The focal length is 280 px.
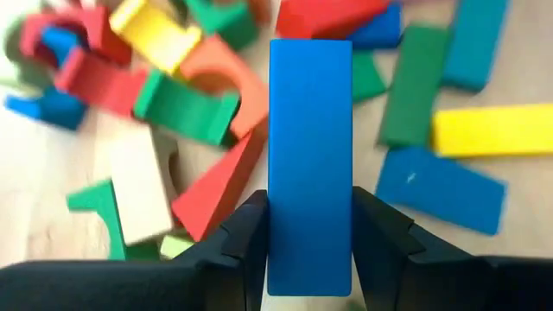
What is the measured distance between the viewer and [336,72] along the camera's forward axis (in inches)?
3.82

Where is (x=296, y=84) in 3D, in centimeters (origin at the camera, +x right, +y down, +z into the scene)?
(0.6, -2.6, 9.8)

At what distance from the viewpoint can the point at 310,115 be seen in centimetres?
9.7

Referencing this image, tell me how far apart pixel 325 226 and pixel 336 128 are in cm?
3.4

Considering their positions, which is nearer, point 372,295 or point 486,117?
point 372,295

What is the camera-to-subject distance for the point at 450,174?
0.14 metres

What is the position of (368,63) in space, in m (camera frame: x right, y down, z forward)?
(0.055, -0.059, 0.173)

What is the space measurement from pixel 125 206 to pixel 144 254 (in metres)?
0.03

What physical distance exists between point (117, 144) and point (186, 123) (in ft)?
0.13

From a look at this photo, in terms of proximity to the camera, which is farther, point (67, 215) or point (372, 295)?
point (67, 215)

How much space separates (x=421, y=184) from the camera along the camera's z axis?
5.45 inches

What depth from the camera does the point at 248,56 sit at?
0.627 ft

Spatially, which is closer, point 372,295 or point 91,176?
point 372,295

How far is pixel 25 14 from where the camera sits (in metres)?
0.19

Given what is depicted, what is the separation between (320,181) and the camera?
96 mm

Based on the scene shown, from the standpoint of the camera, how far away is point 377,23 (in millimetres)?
168

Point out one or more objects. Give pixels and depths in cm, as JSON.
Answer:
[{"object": "long blue bar", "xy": [310, 147], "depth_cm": 9.7}]

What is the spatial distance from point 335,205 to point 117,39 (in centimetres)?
18.5
